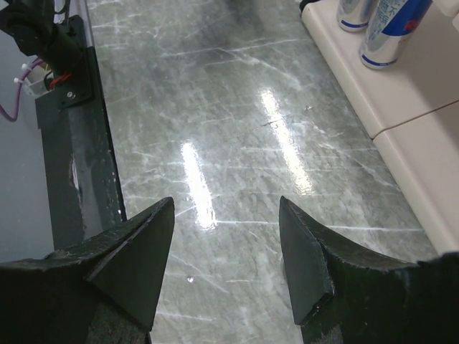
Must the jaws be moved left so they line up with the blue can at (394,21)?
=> Nope.
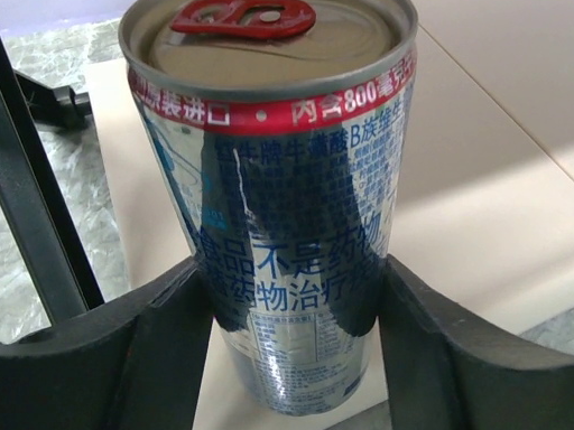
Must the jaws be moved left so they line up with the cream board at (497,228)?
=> Nope.
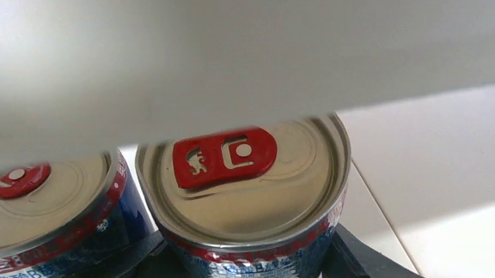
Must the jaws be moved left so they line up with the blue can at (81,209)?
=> Yep.
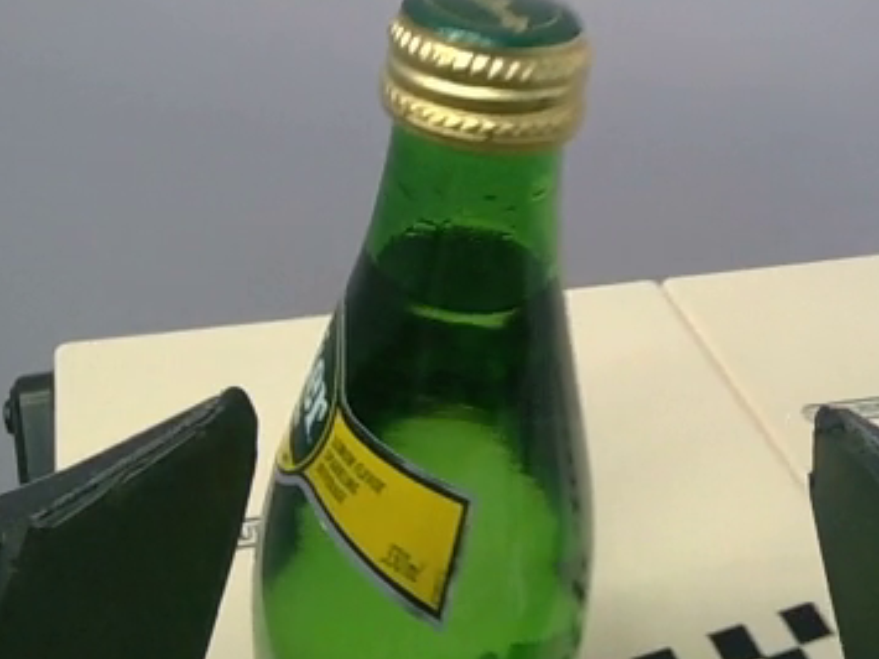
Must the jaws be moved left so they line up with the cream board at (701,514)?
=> Nope.
